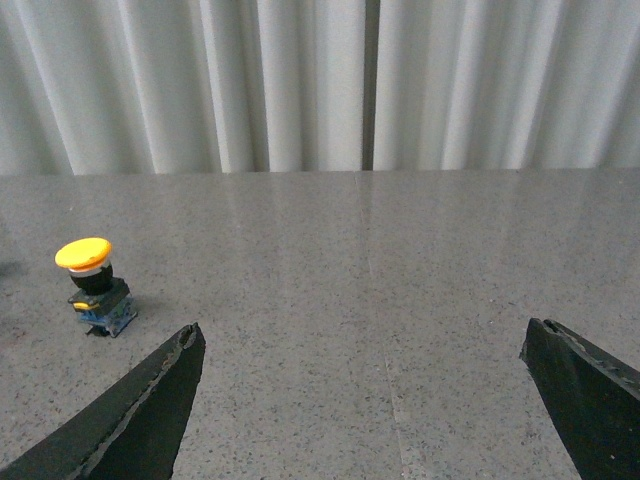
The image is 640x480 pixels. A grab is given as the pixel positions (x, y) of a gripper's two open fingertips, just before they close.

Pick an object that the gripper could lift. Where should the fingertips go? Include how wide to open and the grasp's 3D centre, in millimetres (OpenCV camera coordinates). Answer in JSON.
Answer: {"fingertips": [[52, 296], [134, 270]], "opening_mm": 61, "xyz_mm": [-180, 31, 316]}

